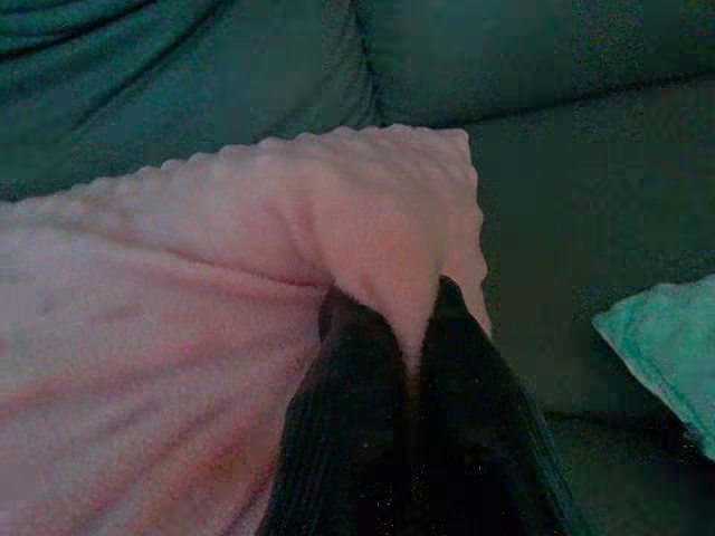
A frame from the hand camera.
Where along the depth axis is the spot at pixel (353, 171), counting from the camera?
97 mm
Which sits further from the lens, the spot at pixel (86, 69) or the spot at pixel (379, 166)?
The spot at pixel (86, 69)
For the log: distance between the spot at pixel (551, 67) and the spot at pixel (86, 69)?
378 mm
